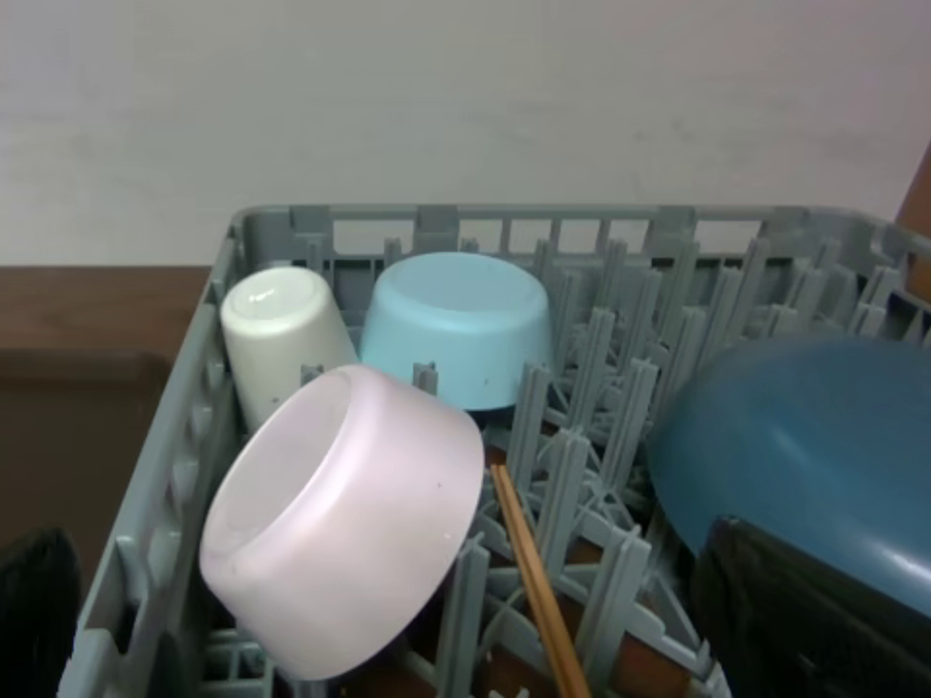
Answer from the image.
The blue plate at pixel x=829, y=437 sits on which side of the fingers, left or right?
right
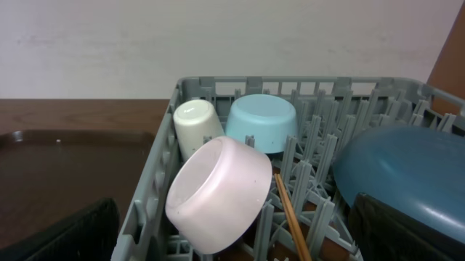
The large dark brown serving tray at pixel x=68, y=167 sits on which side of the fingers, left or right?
left
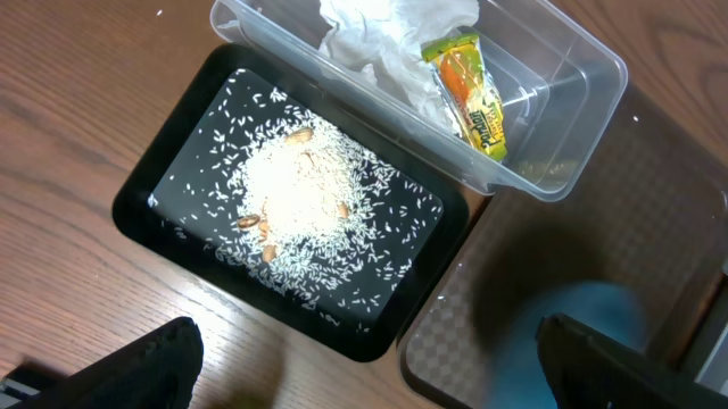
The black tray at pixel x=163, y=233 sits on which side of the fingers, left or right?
left
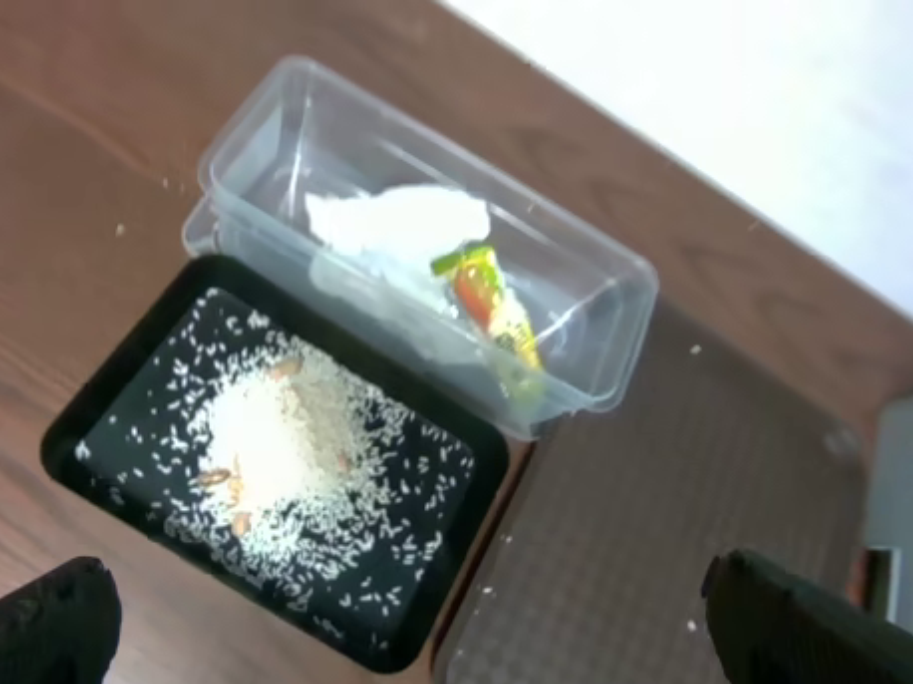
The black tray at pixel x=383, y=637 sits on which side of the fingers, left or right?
left
